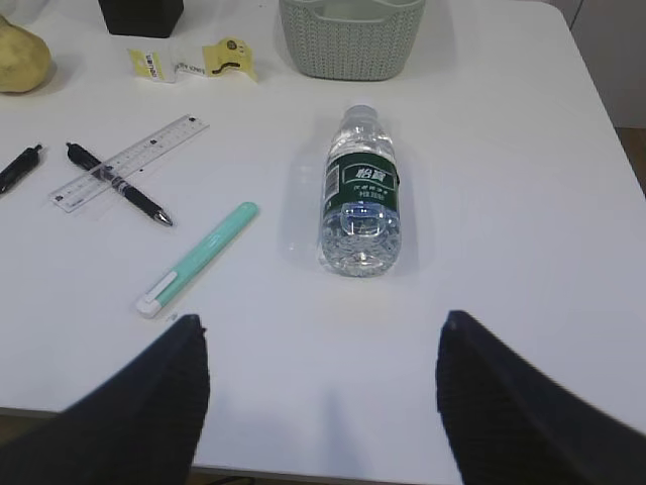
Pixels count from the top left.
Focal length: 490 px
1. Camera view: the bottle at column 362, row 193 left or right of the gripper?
right
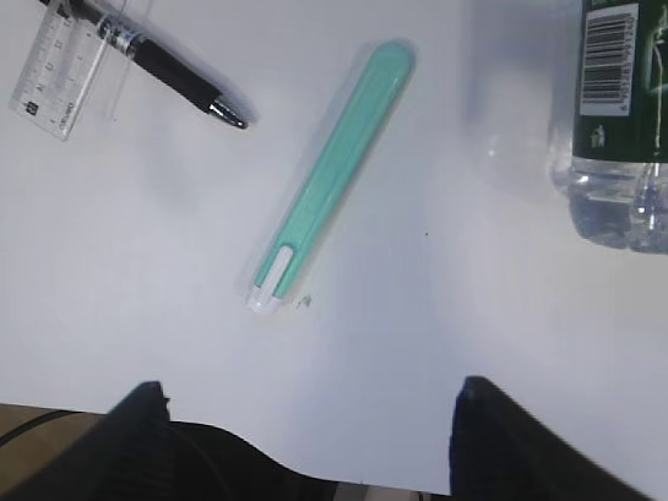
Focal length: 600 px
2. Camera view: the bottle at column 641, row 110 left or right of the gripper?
right
